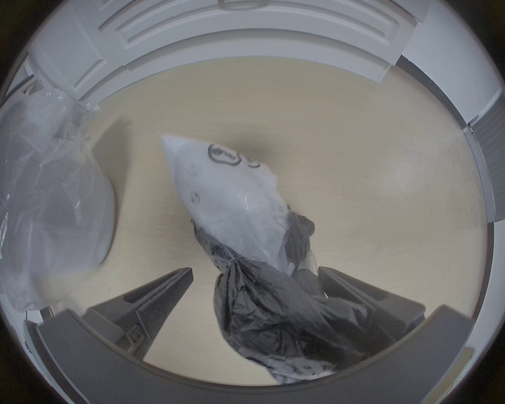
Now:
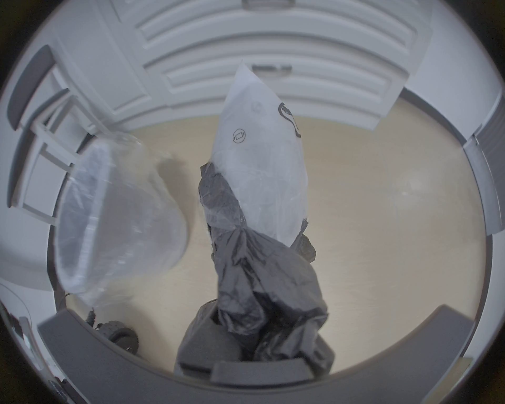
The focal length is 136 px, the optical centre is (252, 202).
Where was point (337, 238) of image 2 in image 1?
[357, 216]
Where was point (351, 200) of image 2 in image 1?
[370, 155]
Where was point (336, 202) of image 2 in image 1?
[348, 156]
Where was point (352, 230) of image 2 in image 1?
[377, 202]
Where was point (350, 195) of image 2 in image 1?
[367, 149]
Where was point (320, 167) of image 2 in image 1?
[318, 107]
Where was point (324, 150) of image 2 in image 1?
[322, 90]
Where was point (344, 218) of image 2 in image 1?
[364, 181]
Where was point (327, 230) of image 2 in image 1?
[340, 201]
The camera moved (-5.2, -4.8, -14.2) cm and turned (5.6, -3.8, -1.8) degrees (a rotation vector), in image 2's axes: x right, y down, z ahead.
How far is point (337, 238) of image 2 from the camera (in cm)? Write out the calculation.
In image 1: (357, 216)
Lens distortion: too large to triangulate
Estimated depth: about 28.4 cm
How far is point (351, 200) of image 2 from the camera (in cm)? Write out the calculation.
In image 1: (370, 155)
Lens distortion: too large to triangulate
Estimated depth: about 30.9 cm
